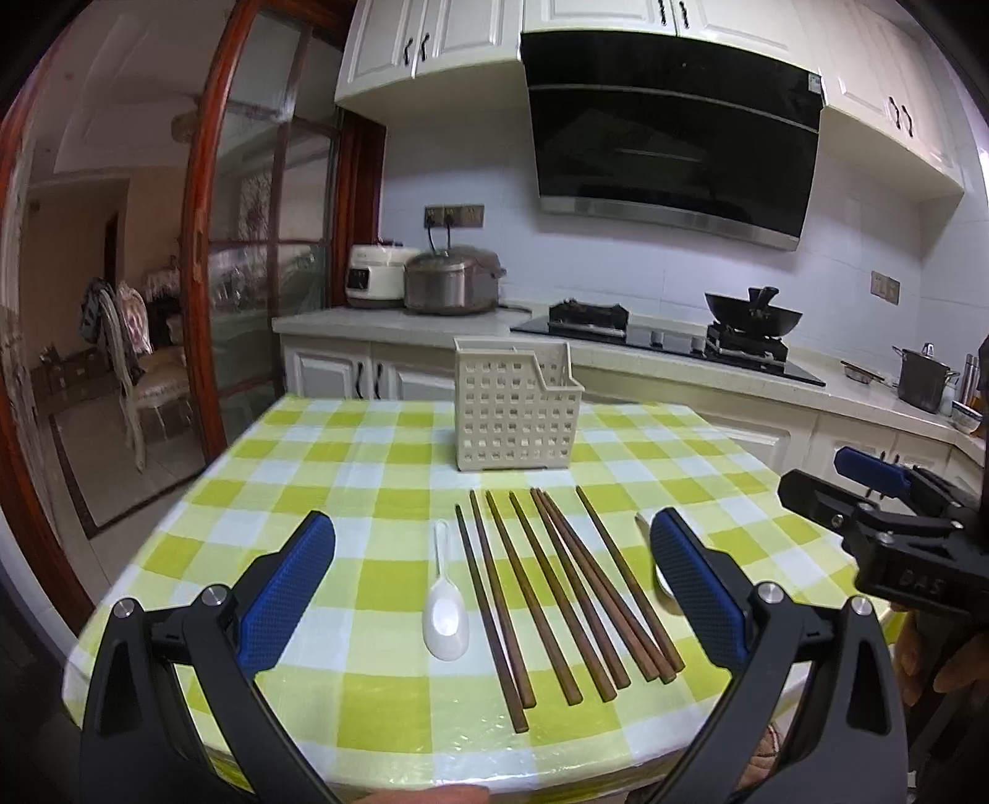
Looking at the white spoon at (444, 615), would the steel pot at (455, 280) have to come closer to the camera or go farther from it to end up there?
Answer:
closer
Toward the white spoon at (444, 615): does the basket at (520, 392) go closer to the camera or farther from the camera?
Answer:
closer
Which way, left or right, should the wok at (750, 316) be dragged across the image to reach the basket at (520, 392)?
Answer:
left
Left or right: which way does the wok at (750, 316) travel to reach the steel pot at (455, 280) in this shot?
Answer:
left
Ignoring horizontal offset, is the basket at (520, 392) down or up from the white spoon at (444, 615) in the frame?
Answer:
up
